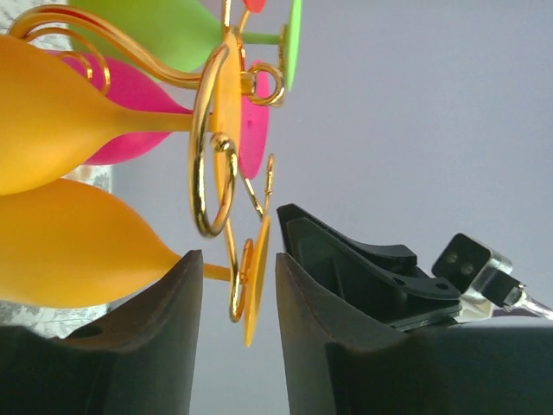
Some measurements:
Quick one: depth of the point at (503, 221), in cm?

66.9 cm or so.

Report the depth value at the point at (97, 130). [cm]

It's 16.2 cm away.

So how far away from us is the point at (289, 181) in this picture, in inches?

Looks like 28.0 in.

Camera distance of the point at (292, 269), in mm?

Roughly 121 mm from the viewpoint.

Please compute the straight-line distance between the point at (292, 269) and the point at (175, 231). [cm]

Somewhere around 66.7 cm.

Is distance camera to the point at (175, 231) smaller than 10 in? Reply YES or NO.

NO

